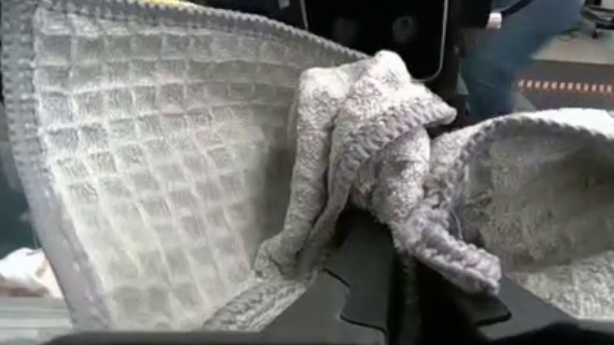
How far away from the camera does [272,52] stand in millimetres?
144

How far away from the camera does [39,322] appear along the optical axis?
1.225 ft

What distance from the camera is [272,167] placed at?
14.6cm

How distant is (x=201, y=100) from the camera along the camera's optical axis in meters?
0.140

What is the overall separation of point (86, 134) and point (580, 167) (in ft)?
0.378

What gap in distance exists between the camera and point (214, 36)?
138 millimetres

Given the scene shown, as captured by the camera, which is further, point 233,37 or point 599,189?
point 233,37

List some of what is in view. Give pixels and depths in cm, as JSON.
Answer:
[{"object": "grey towel", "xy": [381, 199], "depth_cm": 9.7}]

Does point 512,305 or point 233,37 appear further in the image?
point 233,37

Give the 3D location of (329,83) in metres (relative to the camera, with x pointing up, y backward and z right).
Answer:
(0.021, -0.114, 0.006)

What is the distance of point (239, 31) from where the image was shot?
0.457 feet

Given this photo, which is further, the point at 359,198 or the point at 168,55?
the point at 168,55

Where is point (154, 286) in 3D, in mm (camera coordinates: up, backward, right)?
(-27, -118, -36)

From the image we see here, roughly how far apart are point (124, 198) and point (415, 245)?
75 mm

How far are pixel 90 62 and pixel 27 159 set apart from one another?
0.093 ft

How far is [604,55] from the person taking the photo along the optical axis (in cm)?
345.4

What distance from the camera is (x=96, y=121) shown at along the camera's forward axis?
12.4 cm

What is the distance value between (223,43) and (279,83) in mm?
20
